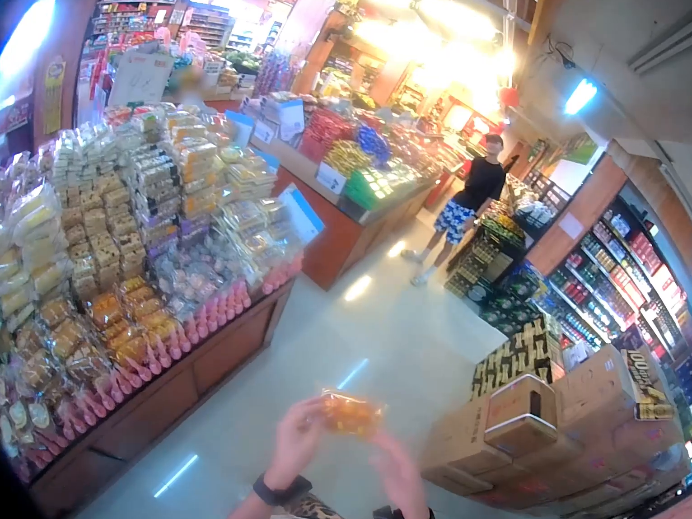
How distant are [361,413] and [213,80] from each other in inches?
130.16

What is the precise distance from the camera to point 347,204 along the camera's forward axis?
1.94 metres

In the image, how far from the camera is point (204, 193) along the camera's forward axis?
0.84m

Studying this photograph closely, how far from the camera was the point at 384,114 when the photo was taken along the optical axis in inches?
116.91

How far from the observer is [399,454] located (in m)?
0.35

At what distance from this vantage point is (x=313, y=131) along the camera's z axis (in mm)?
1776

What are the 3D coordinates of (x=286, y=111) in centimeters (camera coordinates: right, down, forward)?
(-47.5, -111.0, 185.3)

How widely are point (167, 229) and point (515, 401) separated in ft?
5.38

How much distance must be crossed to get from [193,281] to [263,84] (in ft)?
13.38

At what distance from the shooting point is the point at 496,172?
224.8cm

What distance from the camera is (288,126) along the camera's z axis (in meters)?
1.90

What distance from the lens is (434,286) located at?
9.522ft

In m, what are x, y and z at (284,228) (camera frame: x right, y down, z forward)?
(-0.258, -0.128, 1.133)

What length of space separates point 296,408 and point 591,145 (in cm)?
414.2

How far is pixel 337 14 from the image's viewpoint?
9.194 feet

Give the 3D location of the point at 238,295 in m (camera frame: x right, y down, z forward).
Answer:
(-0.379, 0.127, 0.920)
